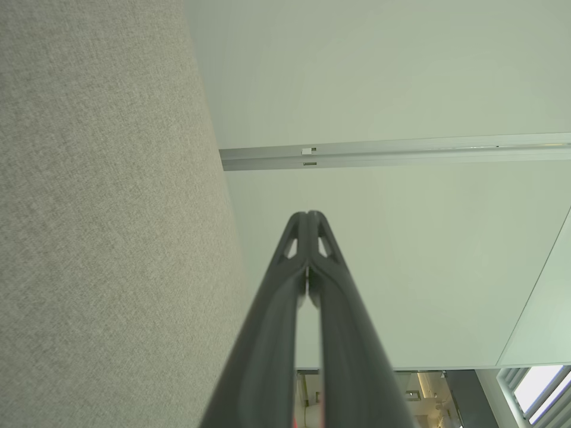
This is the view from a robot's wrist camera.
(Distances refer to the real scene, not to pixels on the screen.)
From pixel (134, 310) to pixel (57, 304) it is 6.6 cm.
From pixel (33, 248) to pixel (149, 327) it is 12.0 cm.
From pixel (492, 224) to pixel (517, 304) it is 38.1 cm.
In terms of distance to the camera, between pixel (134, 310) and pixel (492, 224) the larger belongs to pixel (492, 224).
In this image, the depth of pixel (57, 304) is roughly 16.3 cm.
